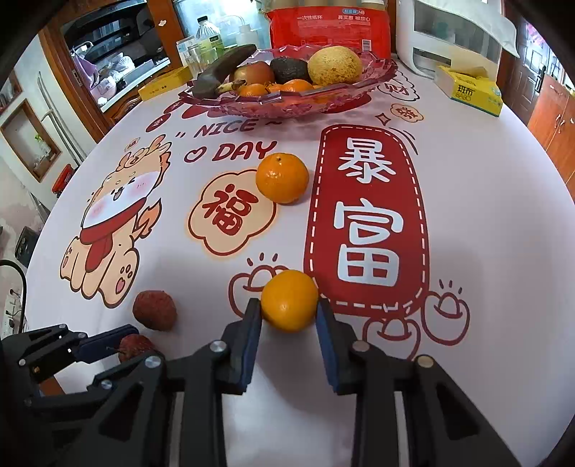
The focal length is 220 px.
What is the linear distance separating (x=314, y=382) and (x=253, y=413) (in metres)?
0.044

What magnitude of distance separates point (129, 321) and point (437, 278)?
0.246 m

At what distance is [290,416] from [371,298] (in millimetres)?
91

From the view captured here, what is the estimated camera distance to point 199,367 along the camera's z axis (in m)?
0.064

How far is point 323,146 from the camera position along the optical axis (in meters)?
0.206

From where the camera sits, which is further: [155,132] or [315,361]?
[155,132]

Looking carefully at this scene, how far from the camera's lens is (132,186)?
0.231 meters

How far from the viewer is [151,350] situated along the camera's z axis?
0.116 meters

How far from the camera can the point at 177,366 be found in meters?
0.066

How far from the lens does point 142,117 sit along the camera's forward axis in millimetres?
383

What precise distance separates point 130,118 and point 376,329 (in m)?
0.707

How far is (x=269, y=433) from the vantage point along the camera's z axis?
9.9 cm

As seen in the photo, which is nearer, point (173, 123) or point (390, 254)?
point (390, 254)

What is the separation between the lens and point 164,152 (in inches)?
10.06

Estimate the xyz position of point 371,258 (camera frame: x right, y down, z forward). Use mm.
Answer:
(58, 8, 144)

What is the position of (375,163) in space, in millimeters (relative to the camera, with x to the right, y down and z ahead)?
(82, -80, 186)

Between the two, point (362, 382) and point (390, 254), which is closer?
point (362, 382)

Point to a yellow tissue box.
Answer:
(471, 91)
